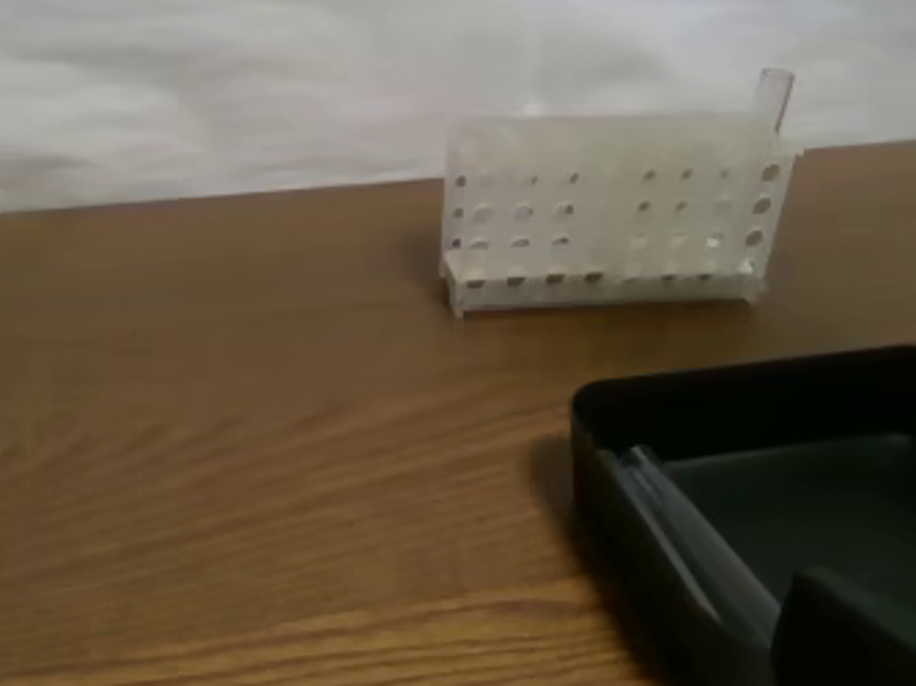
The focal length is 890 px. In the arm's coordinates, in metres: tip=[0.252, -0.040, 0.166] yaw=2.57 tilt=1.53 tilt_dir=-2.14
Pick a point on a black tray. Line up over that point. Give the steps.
Black tray: at (868, 465)
Where the gripper would land: below the image
Error right in the image ≈ 0.222 m
Error up in the image ≈ 0.238 m
Image right, in the arm's axes = (cos(yaw), sin(yaw)) = (cos(2.57), sin(2.57)) = (-0.841, 0.541)
Image up, in the arm's axes = (-sin(yaw), cos(yaw)) = (-0.541, -0.841)
Move = error right × image right + error up × image up = 0.222 × (-0.841, 0.541) + 0.238 × (-0.541, -0.841) = (-0.315, -0.080) m
Target = tip + move = (0.252, -0.040) + (-0.315, -0.080) = (-0.063, -0.120) m
Length of the move = √((-0.315)² + (-0.080)²) = 0.325 m
Lined up before the move (within 0.02 m)? 0.325 ≥ 0.02, so no
